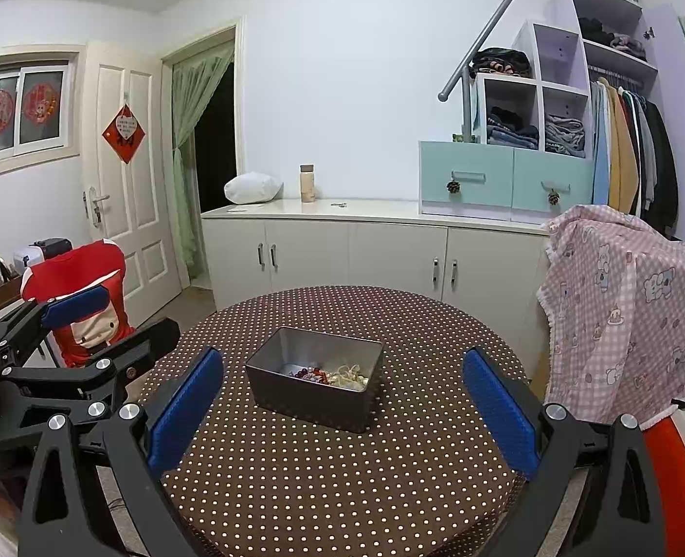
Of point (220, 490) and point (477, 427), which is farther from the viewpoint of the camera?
point (477, 427)

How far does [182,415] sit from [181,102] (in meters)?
2.56

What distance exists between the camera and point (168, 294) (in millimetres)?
2122

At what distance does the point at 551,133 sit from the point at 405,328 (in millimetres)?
1044

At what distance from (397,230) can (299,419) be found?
2.873 ft

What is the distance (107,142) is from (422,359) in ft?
6.73

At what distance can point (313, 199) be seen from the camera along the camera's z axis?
1532 millimetres

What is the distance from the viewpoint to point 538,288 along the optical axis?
975 millimetres

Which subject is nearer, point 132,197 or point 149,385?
point 149,385

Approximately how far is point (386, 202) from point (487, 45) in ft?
3.30

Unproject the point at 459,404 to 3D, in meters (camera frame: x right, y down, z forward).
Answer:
(0.143, 0.157, 0.329)

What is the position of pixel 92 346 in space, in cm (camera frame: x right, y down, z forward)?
(-86.5, 24.8, 75.2)

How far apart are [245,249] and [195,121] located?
4.463 feet

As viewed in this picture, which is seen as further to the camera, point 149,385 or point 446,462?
point 149,385

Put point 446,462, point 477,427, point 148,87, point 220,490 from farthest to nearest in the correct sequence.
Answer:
point 148,87 > point 477,427 > point 446,462 > point 220,490

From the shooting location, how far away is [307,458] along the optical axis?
0.901ft

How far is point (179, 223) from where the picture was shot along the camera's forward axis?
7.214 feet

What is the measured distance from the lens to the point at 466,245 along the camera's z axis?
1.02 m

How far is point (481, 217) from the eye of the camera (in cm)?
106.3

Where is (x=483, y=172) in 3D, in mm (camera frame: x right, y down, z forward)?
(532, -393, 990)

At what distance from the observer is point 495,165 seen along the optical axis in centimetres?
96.4

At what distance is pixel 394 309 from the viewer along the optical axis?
0.57 metres

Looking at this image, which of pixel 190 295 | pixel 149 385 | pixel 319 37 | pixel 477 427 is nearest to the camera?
pixel 477 427
